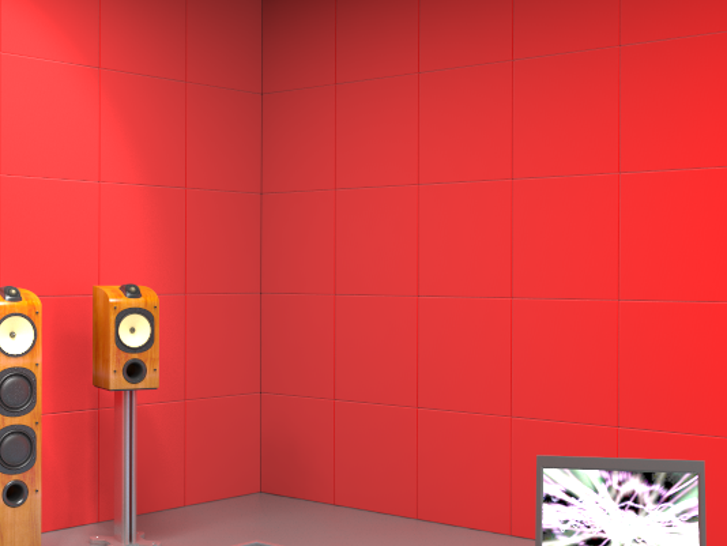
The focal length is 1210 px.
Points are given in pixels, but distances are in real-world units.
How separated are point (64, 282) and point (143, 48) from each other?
3.76ft

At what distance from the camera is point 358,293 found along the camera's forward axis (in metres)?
5.64

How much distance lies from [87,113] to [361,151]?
4.12 feet

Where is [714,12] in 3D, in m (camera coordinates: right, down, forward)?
(1.30, -0.97, 4.50)

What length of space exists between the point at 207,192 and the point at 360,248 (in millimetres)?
795

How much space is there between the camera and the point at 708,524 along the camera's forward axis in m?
4.51

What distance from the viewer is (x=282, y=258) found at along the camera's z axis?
5959 mm

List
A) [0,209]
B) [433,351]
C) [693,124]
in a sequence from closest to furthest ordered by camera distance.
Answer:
[693,124] → [0,209] → [433,351]

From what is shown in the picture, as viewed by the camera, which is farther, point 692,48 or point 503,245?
point 503,245

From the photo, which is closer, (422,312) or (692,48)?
(692,48)

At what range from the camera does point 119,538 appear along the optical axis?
4.83m

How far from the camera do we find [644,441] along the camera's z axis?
468cm

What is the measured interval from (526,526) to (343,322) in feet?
4.29

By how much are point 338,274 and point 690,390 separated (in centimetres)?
183

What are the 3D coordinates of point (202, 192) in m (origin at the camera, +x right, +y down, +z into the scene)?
(-0.77, -0.38, 5.76)

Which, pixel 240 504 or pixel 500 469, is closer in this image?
pixel 500 469

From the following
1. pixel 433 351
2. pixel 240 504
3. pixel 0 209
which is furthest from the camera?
pixel 240 504

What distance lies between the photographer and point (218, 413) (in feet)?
19.2

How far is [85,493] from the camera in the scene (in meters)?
5.25

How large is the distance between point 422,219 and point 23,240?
1.72 meters

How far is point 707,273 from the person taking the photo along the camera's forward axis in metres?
4.52

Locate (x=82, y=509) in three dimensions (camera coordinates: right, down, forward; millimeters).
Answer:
(-1223, 1031, 5234)

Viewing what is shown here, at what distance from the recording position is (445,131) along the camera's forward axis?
17.4 feet
